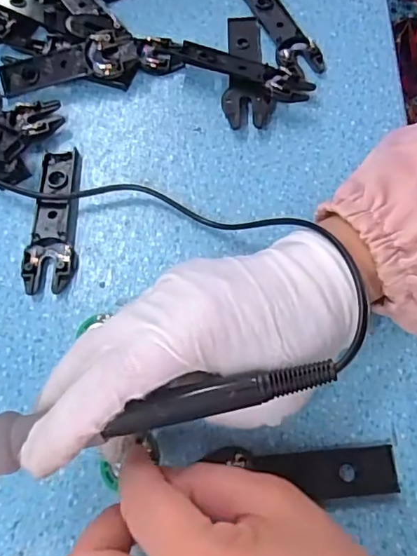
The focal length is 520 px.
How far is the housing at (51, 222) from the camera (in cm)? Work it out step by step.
Opposite edges: (62, 152), (55, 295)
Real span ≈ 8.4 cm
Span in the image = √((62 − 55)² + (295 − 152)²) = 143 px
Distance = focal length × real span ÷ span in the image = 520 × 8.4 ÷ 143 = 30.5 cm
